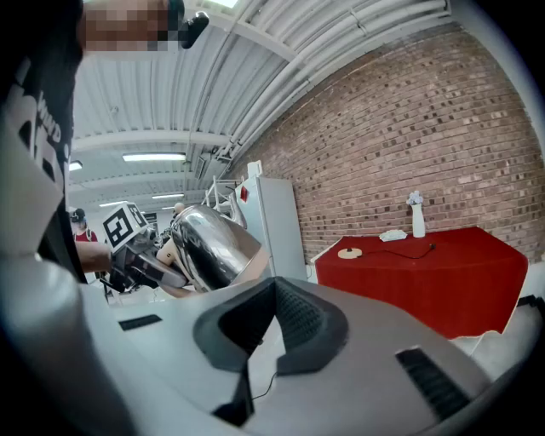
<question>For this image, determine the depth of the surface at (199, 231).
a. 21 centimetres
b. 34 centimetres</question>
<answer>a</answer>
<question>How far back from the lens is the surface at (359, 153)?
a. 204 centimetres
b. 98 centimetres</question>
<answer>b</answer>
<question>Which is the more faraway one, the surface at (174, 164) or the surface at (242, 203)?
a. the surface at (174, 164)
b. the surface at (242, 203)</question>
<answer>a</answer>
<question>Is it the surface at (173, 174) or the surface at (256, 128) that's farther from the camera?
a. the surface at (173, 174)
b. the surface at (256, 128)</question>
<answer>a</answer>
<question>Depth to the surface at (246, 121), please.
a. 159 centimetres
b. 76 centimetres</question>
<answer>a</answer>
